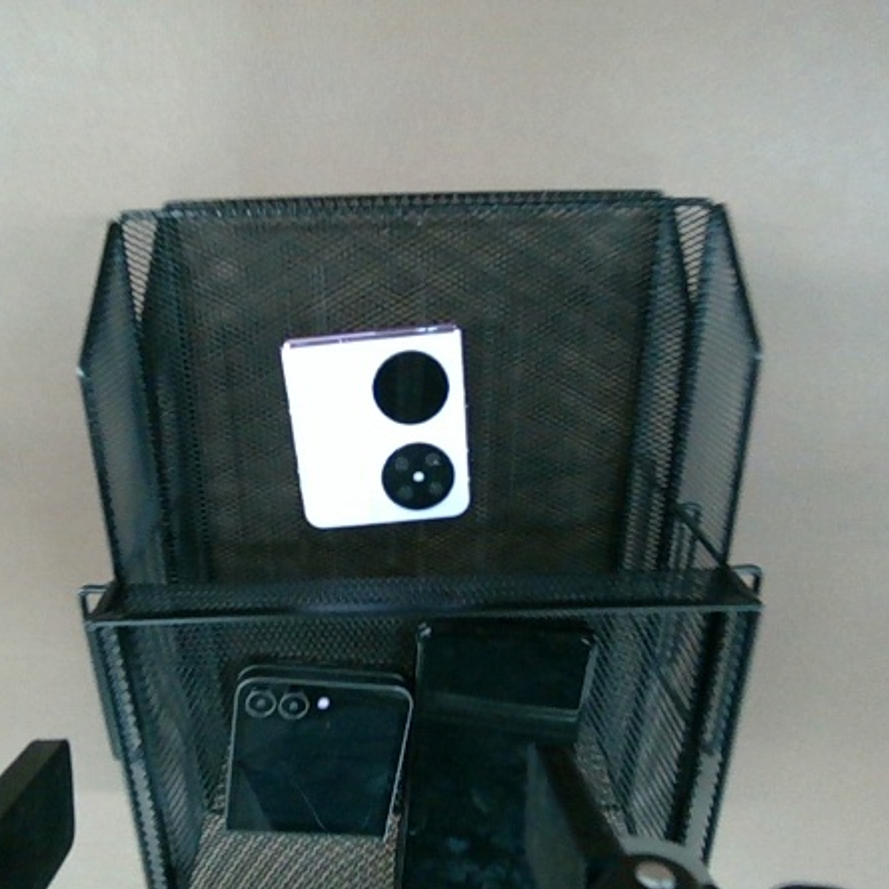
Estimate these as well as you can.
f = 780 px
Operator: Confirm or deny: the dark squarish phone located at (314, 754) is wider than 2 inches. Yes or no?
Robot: Yes
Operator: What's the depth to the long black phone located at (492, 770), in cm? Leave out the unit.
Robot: 32.8
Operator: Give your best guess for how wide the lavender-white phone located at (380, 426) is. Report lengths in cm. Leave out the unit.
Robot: 7.3
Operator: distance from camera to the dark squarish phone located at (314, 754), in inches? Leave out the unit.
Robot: 12.6
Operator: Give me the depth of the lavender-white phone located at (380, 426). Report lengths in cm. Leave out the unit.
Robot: 32.4
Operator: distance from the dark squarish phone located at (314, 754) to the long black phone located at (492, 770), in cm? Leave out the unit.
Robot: 7.6
